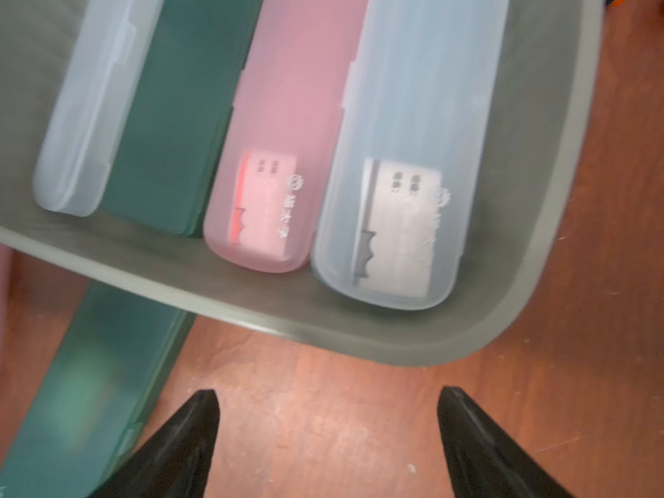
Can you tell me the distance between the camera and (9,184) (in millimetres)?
197

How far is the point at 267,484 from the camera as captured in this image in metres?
0.191

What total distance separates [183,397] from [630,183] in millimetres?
324

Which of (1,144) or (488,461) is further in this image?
(1,144)

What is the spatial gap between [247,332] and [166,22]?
210 mm

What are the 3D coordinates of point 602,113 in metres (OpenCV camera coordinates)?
(0.175, -0.082, 0.184)

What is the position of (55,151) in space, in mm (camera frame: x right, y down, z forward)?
(-186, -61, 192)

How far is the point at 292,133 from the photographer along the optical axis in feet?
0.621

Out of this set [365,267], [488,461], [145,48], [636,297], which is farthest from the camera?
[145,48]

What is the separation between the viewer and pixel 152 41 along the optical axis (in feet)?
0.648

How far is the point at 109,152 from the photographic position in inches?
7.53

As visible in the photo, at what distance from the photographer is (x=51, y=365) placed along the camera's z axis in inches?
7.94

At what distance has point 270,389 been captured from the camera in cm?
19.4

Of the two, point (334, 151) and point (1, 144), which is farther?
point (1, 144)

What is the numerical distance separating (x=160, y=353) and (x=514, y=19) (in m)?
0.286

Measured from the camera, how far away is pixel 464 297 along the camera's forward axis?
13.8cm

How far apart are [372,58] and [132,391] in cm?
25.2

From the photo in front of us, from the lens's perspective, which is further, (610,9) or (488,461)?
(610,9)

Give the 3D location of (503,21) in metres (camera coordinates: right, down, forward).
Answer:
(0.092, -0.114, 0.152)

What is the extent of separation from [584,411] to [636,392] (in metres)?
0.032

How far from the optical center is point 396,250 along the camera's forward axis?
0.148 meters

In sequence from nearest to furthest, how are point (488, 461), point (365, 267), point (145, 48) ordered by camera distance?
point (488, 461)
point (365, 267)
point (145, 48)

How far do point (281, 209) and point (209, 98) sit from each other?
8.6 centimetres
